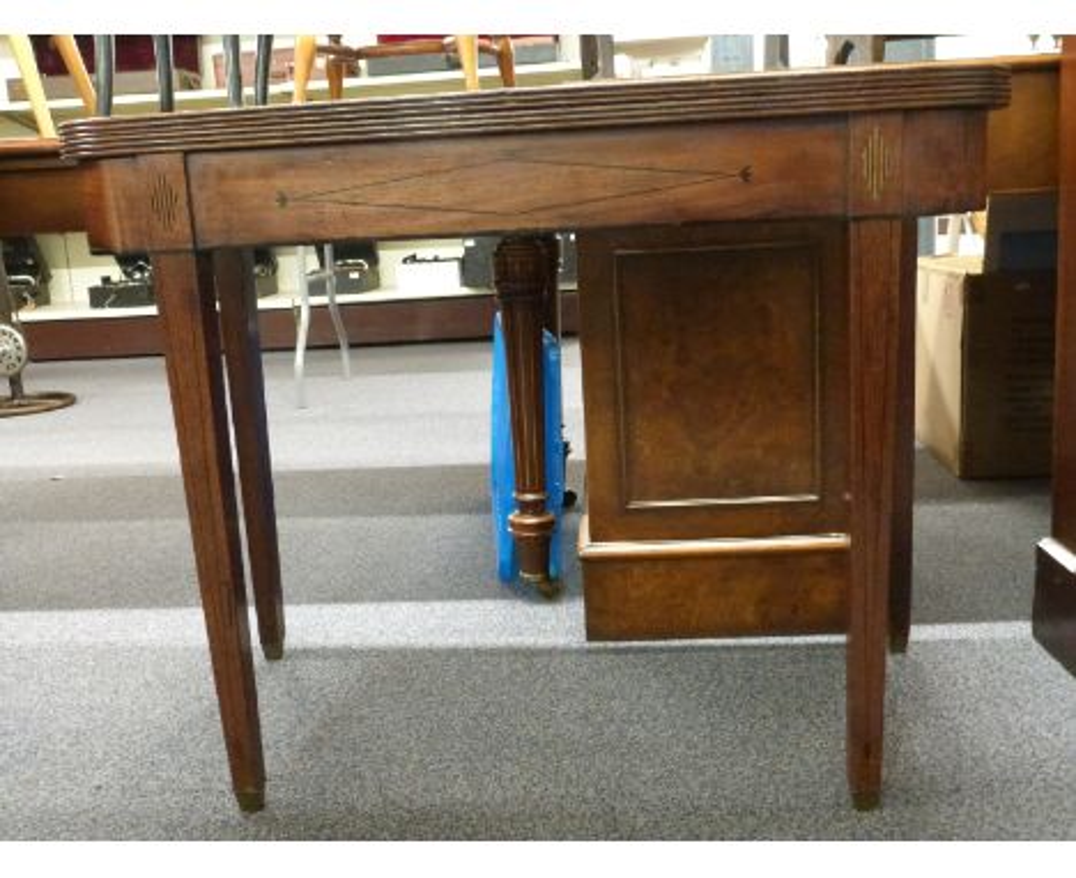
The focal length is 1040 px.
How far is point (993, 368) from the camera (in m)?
1.836
